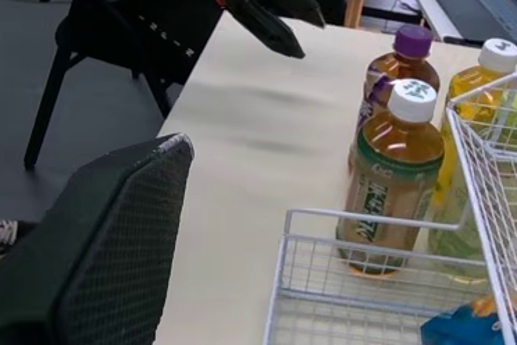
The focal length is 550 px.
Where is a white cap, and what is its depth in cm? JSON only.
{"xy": [413, 98], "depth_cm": 35.3}
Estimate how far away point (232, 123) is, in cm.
53.8
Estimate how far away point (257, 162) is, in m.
0.494
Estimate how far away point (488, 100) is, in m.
0.332
